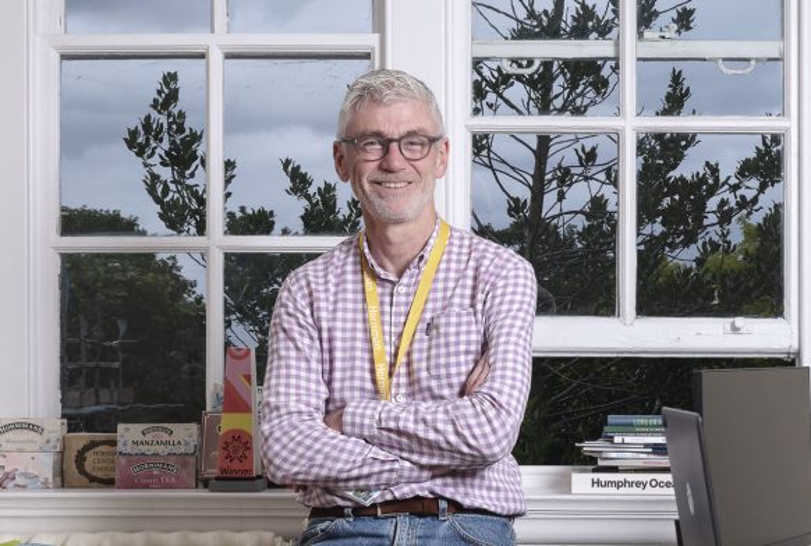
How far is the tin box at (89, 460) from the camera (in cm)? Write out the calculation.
Opposite edges: (62, 461), (116, 461)
True size ≈ 14.2 cm
Size in the image = 116 − 62 = 54 px
Focal length ≈ 1360 px
Depth = focal length × true size ÷ size in the image = 1360 × 14.2 ÷ 54 = 357.6 cm
